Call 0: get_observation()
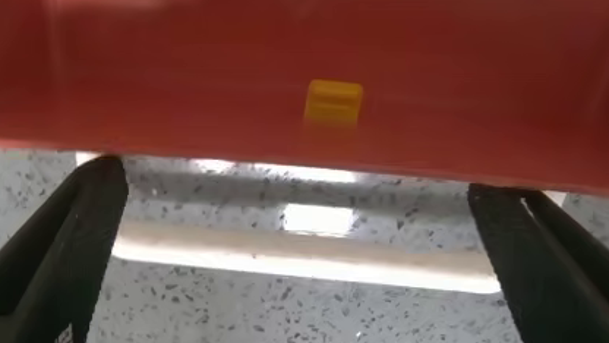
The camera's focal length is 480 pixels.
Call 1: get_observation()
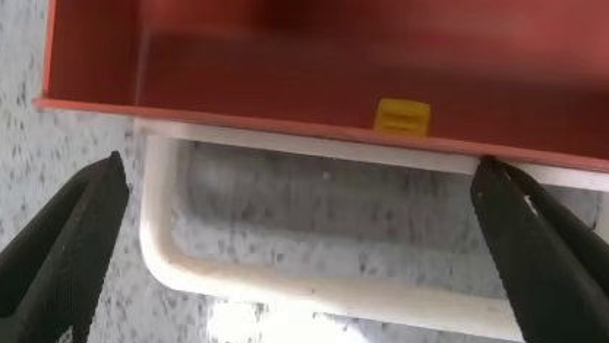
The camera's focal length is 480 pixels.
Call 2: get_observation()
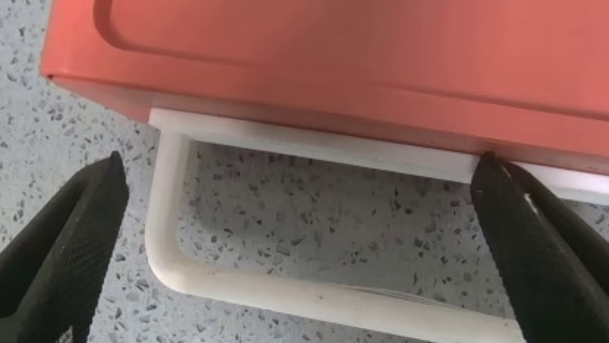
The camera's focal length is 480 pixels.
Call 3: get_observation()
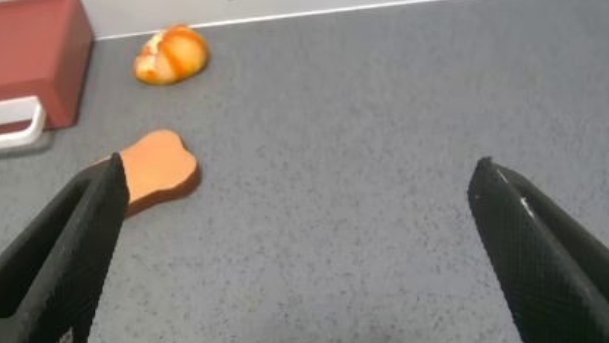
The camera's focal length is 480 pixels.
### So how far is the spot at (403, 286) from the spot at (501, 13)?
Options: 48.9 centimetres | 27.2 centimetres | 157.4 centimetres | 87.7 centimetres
48.9 centimetres

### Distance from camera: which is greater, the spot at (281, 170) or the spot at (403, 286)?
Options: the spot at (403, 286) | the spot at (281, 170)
the spot at (281, 170)

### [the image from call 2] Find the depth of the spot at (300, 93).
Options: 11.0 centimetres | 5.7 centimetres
11.0 centimetres

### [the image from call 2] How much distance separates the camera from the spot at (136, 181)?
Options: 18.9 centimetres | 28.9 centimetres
18.9 centimetres

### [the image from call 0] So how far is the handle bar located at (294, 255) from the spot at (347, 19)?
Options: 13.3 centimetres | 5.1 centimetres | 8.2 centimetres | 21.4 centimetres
8.2 centimetres

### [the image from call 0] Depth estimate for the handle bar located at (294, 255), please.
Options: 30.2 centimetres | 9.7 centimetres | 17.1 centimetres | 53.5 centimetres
17.1 centimetres

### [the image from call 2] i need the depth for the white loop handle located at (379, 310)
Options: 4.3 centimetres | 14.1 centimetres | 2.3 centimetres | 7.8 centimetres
14.1 centimetres

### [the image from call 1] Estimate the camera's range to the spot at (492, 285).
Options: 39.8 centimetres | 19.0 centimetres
19.0 centimetres

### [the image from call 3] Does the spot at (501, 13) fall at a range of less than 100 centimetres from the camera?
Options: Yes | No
Yes

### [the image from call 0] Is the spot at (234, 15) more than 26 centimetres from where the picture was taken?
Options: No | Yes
No

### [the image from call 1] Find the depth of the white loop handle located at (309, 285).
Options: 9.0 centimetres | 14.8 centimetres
14.8 centimetres

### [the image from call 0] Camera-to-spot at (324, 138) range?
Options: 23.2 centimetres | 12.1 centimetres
12.1 centimetres

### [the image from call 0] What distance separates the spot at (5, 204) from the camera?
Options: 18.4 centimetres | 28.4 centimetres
18.4 centimetres

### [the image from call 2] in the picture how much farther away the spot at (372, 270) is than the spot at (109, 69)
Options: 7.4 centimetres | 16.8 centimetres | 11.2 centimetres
7.4 centimetres

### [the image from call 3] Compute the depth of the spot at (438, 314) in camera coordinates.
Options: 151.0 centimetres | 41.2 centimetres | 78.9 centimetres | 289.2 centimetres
41.2 centimetres

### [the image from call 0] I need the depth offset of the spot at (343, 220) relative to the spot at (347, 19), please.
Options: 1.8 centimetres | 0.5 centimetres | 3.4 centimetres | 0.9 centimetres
3.4 centimetres

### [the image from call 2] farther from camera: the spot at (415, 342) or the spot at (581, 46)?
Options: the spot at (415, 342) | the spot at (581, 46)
the spot at (415, 342)

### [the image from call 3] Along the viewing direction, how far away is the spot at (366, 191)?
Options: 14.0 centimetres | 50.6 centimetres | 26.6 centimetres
50.6 centimetres

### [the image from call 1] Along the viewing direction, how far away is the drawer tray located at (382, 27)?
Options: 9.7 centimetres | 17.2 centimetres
17.2 centimetres

